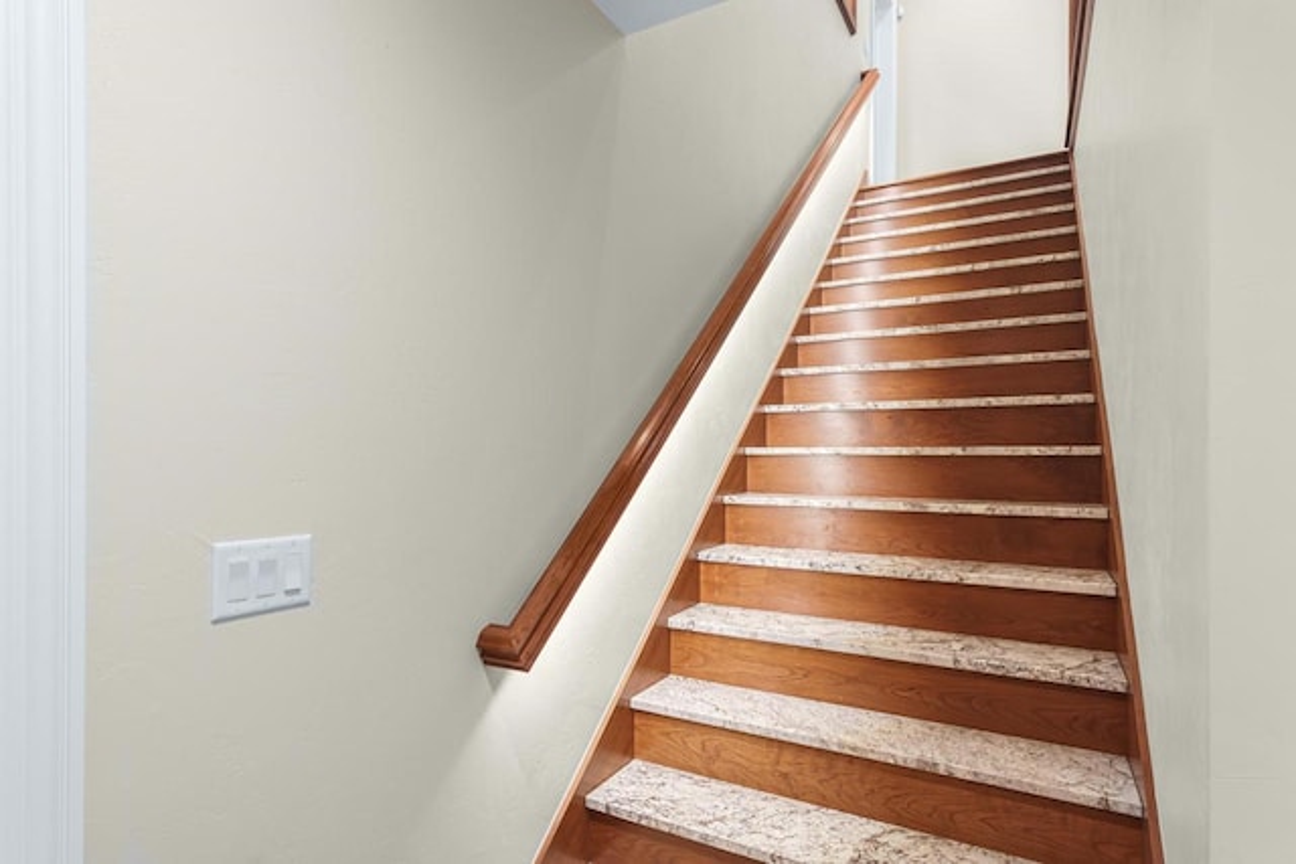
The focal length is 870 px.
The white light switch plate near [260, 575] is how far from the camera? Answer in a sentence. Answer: Measured from the camera, the white light switch plate near [260, 575] is 1.26 m away.
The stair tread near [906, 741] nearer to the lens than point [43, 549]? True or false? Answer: false
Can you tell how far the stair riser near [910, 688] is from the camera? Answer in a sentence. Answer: The stair riser near [910, 688] lies at roughly 1.91 m from the camera.
